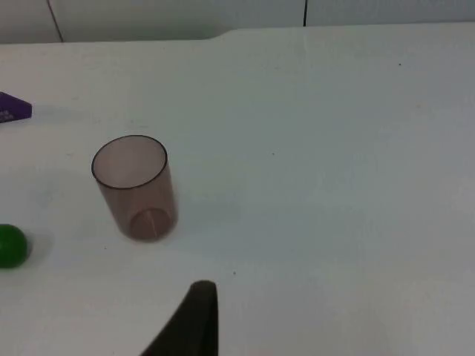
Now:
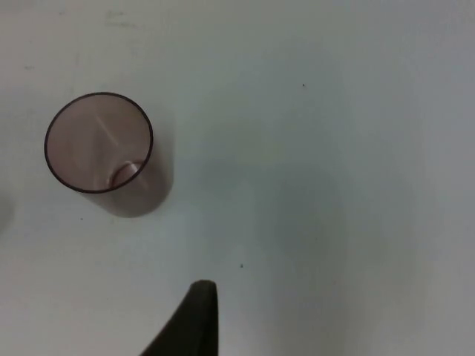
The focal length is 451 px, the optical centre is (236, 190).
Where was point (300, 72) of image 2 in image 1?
[271, 146]
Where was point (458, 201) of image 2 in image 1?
[398, 218]
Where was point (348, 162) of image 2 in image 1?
[312, 198]
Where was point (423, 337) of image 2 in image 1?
[386, 313]
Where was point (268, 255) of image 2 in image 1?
[255, 262]
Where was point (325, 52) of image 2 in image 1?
[287, 134]
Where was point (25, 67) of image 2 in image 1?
[68, 153]
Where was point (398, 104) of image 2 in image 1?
[343, 161]
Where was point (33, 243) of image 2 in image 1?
[66, 266]
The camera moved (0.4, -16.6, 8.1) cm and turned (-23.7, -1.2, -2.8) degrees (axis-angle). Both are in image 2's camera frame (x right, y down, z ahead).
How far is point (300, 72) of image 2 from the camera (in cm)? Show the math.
In image 1: (271, 146)
Lens distortion: small
Without the rotation = (271, 146) rotated by (23.7, 1.2, 2.8) degrees = (294, -61)
Shift in y = -61 - 72 = -133 px
Pixels from centre = -61 - 190 = -251 px
Depth = (focal length * move down - pixels from centre * move ahead) / shift = (451 * (-16.6) - (-251) * 8.1) / (-133) = (-7486.6 - (-2033.1)) / (-133) = -5453.5 / (-133) = 41.0 cm
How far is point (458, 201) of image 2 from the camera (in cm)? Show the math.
In image 1: (398, 218)
Lens distortion: small
Without the rotation = (398, 218) rotated by (23.7, 1.2, 2.8) degrees = (422, 33)
Shift in y = 33 - 201 = -168 px
Pixels from centre = 33 - 190 = -157 px
Depth = (focal length * move down - pixels from centre * move ahead) / shift = (451 * (-16.6) - (-157) * 8.1) / (-168) = (-7486.6 - (-1271.7)) / (-168) = -6214.9 / (-168) = 37.0 cm
